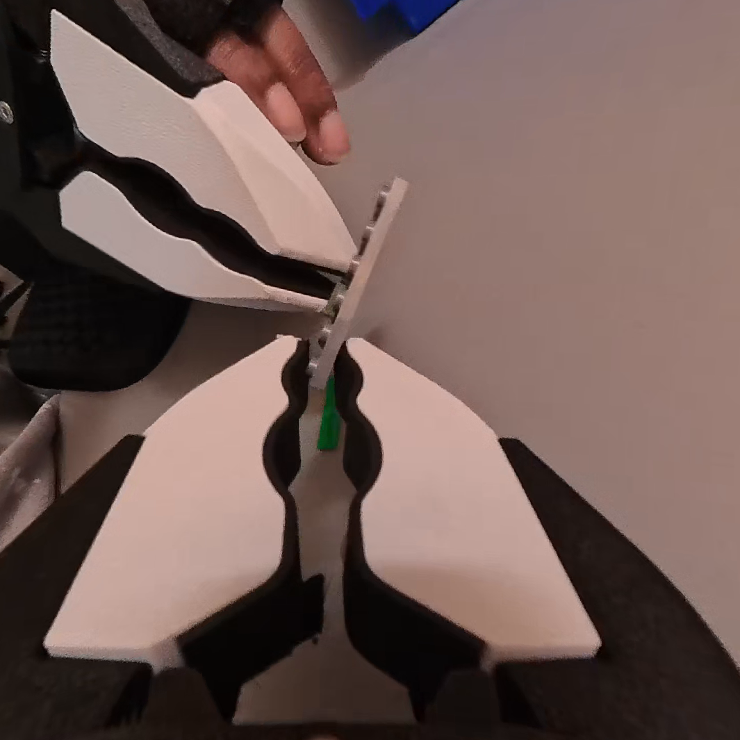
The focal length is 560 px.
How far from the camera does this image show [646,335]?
0.588 feet

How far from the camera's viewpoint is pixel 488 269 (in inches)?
8.58

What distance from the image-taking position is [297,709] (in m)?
0.184

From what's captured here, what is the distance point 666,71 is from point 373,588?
0.224m

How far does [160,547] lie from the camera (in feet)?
0.239

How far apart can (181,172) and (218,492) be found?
91mm

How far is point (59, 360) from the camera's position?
32.1cm

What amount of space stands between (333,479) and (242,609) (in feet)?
0.490

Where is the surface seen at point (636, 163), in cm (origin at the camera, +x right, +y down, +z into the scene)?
(9.2, -7.1, 20.5)

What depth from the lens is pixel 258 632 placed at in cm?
6.8

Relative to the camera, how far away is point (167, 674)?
0.058m

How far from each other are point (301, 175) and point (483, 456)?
8.5 centimetres

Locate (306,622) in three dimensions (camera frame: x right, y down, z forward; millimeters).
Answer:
(-24, 90, 195)

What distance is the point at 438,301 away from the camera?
0.224 m

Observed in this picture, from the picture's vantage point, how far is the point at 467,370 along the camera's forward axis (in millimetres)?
205

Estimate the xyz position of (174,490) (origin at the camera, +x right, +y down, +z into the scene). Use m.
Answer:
(-0.030, 0.018, 0.082)
